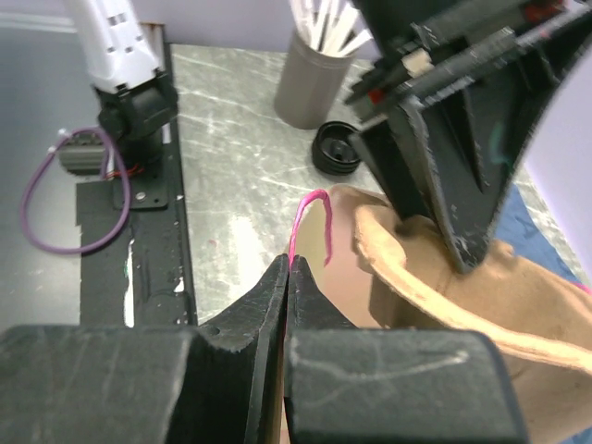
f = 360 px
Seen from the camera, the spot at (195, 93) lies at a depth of 626 millimeters.
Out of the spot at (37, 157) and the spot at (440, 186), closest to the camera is the spot at (440, 186).
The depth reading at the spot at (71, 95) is 552 millimeters.
